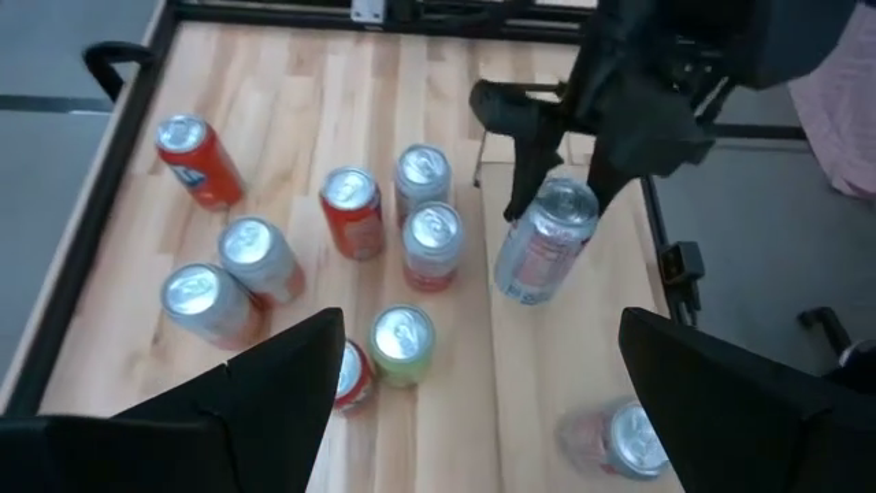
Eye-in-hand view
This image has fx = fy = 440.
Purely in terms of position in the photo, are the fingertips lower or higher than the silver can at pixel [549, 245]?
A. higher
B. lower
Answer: B. lower
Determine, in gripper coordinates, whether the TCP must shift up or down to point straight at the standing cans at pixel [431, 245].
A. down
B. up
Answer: A. down
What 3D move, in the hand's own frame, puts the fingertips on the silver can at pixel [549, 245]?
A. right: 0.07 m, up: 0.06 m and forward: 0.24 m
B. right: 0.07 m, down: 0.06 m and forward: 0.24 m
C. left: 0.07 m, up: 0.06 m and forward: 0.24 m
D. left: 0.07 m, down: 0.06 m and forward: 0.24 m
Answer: B. right: 0.07 m, down: 0.06 m and forward: 0.24 m
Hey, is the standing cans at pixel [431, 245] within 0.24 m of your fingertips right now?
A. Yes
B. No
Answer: B. No
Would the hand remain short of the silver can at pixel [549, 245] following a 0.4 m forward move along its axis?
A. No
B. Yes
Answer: A. No
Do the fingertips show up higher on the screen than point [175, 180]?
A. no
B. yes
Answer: A. no
